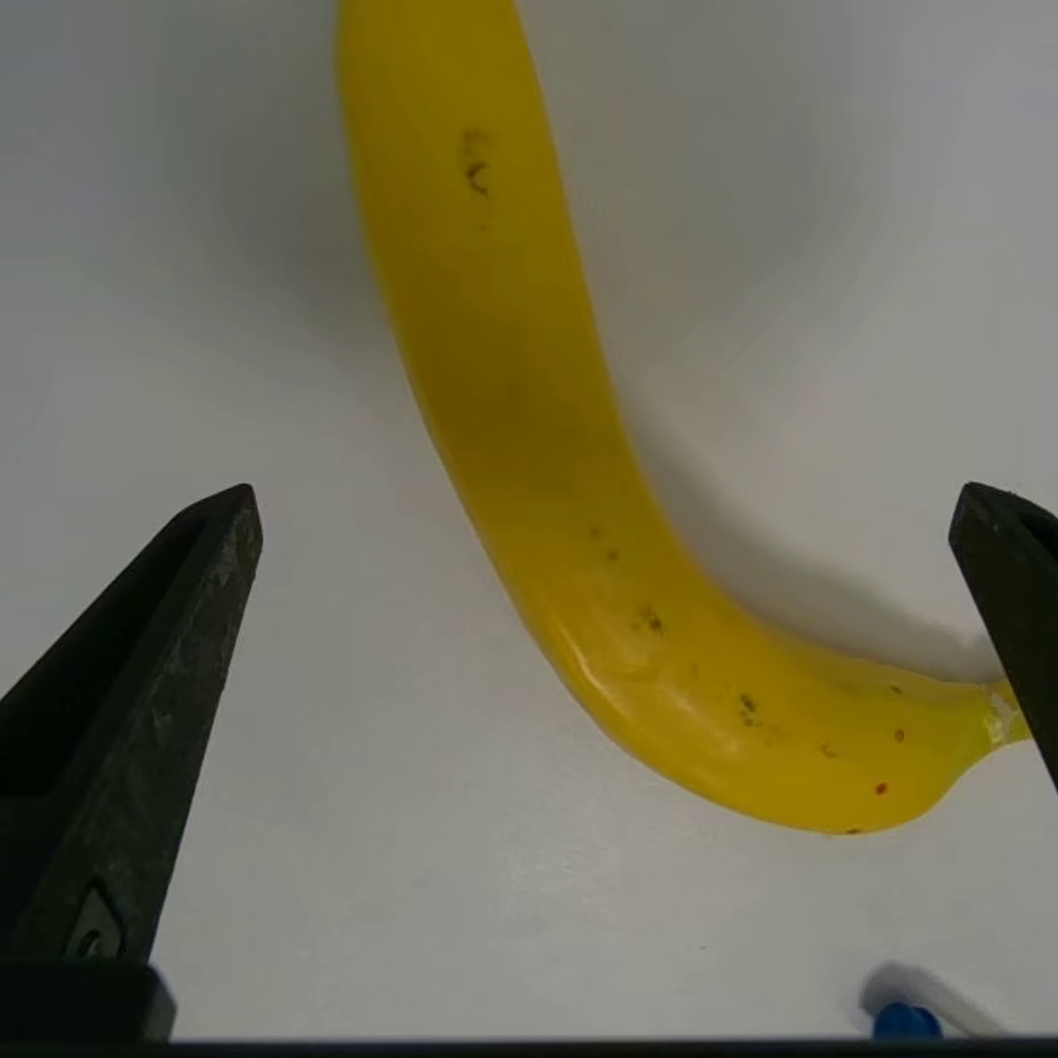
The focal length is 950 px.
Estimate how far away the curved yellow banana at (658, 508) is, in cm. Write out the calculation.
Real size: about 16.2 cm
Endpoints: (340, 68), (888, 826)
Size in the image = sqrt((888 - 340)^2 + (826 - 68)^2) = 935 px
Distance = focal length * real size / size in the image = 950 * 16.2 / 935 = 16.5 cm
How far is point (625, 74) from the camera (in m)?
0.176
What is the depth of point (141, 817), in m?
0.085
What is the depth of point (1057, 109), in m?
0.178
